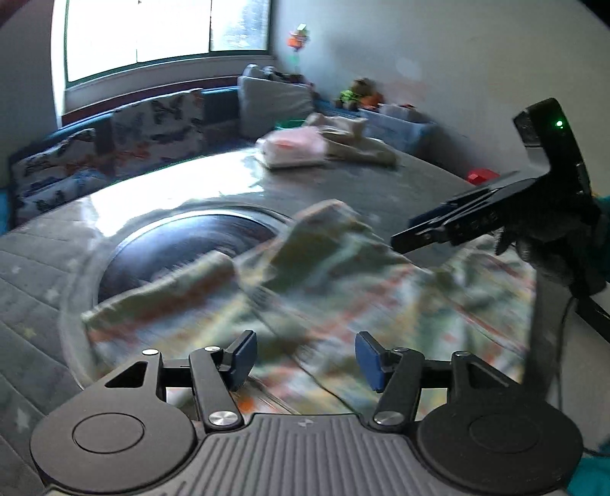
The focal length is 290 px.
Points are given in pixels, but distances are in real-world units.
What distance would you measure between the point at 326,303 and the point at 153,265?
200mm

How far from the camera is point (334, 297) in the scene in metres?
0.26

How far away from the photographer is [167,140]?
1.45m

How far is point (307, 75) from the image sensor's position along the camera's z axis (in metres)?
2.13

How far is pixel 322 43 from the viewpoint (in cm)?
186.0

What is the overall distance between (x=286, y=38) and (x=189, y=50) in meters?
0.94

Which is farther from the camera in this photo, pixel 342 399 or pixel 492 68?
pixel 492 68

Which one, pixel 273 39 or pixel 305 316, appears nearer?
pixel 305 316

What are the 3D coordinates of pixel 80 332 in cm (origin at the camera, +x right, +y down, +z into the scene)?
(-22.1, 6.4, 20.6)

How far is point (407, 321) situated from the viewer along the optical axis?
0.790 ft

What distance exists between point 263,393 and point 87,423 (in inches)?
5.77

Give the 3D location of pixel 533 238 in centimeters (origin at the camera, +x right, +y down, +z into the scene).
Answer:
(19.1, -2.4, 18.1)

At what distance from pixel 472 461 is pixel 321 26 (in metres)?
2.73

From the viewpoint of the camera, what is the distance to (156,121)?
54.10 inches

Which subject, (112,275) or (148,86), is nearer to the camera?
(112,275)

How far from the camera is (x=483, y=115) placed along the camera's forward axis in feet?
4.08

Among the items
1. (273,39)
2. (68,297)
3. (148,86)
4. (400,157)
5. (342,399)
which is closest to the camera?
(342,399)

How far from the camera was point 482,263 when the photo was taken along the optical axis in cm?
31.9

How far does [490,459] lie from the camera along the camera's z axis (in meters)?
0.04

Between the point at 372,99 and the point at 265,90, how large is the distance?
0.76m

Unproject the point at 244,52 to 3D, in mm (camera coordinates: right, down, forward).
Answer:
(-622, -2164, 2196)

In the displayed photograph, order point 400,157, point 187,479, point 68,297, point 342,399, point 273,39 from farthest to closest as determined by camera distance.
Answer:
point 273,39
point 400,157
point 68,297
point 342,399
point 187,479

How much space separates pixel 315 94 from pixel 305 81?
22.7cm
